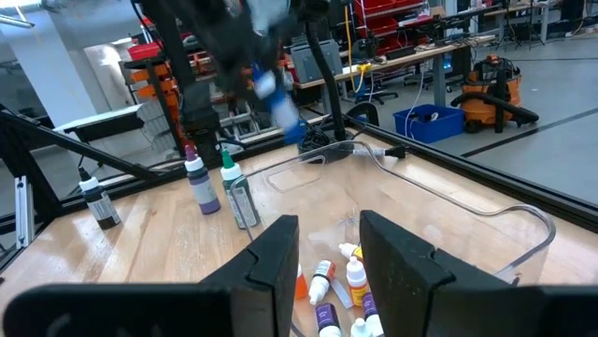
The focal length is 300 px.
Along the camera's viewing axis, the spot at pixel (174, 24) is 602 millimetres out.
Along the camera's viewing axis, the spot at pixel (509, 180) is 379 millimetres out.
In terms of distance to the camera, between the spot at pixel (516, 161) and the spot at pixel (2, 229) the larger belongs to the spot at pixel (516, 161).
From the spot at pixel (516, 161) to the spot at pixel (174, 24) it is 2276 millimetres.
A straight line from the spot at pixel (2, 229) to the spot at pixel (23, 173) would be 125 millimetres long.
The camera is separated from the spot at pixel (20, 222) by 582 millimetres.
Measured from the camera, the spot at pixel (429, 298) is 61 millimetres away.
